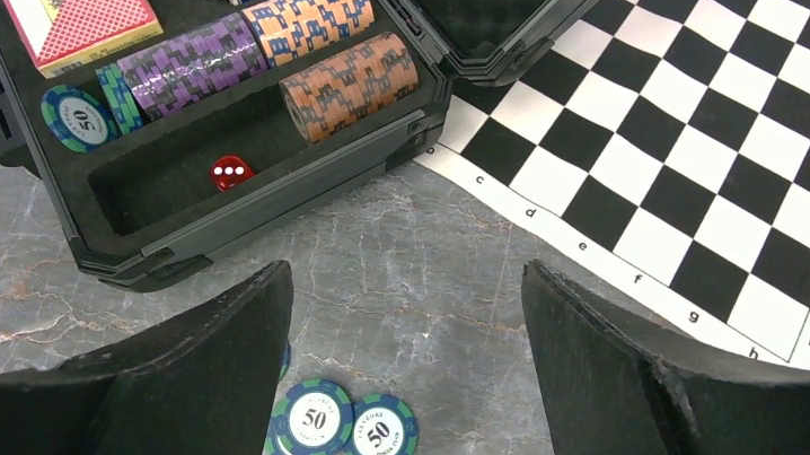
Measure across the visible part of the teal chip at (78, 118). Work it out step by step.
Real span ≈ 3.5 cm
Opposite edges: (60, 84), (94, 148)
Span in pixels = √((94 - 60)² + (148 - 84)²) = 72 px
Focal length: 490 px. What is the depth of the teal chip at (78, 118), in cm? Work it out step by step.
Depth = focal length · real span / span in pixels = 490 · 3.5 / 72 = 23.8 cm
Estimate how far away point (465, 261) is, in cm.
29.1
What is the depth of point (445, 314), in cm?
27.9
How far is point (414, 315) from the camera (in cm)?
27.9
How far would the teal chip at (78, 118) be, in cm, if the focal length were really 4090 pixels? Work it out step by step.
Depth = focal length · real span / span in pixels = 4090 · 3.5 / 72 = 198.8 cm
